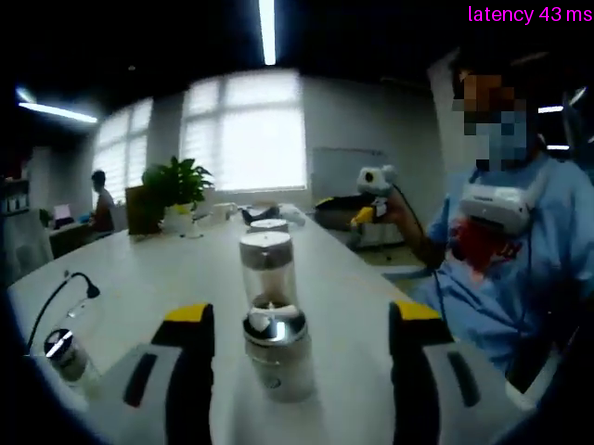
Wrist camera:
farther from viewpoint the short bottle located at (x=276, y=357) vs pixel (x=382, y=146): pixel (x=382, y=146)
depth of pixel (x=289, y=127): 8 ft
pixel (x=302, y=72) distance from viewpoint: 7 ft
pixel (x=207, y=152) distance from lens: 8 ft
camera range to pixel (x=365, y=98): 8 ft
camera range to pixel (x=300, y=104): 7 ft
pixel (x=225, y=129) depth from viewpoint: 7 ft
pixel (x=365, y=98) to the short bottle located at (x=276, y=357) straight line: 10 ft
